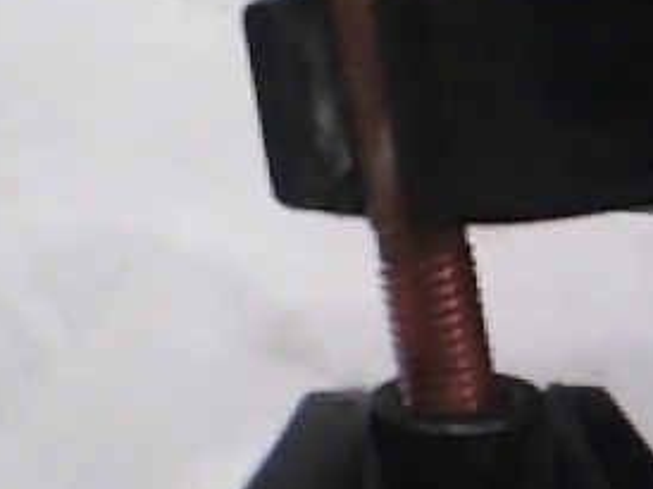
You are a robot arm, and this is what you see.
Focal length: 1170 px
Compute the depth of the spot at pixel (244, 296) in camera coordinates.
Approx. 50.8cm.
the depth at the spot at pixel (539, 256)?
Approx. 57.9cm.
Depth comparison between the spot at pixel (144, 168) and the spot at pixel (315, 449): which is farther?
The spot at pixel (144, 168).
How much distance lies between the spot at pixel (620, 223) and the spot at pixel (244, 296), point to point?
Approx. 23.0cm.
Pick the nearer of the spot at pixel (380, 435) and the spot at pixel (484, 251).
The spot at pixel (380, 435).
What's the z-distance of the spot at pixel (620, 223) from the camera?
Approx. 62.7cm.
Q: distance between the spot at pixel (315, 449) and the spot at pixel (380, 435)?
Approx. 0.7cm.
